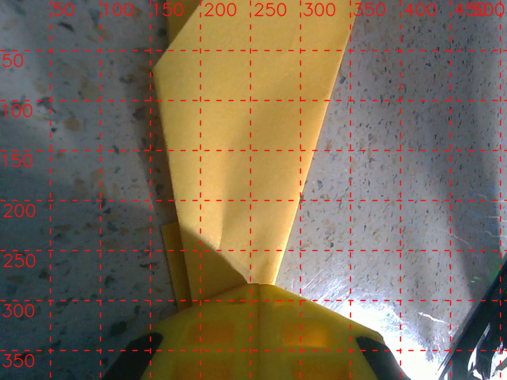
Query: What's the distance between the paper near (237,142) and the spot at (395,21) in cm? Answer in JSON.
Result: {"result_cm": 9.0}
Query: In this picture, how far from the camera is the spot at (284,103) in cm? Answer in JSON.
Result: {"result_cm": 8.4}
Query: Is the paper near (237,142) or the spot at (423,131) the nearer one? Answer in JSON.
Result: {"result": "paper near (237,142)"}
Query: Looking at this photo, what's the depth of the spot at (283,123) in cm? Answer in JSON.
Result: {"result_cm": 8.5}
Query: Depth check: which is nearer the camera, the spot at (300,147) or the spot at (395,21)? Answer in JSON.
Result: {"result": "spot at (300,147)"}
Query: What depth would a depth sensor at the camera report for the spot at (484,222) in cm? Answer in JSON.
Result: {"result_cm": 24.5}
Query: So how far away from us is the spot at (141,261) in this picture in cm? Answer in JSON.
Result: {"result_cm": 7.1}
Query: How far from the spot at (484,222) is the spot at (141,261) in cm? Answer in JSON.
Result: {"result_cm": 27.5}
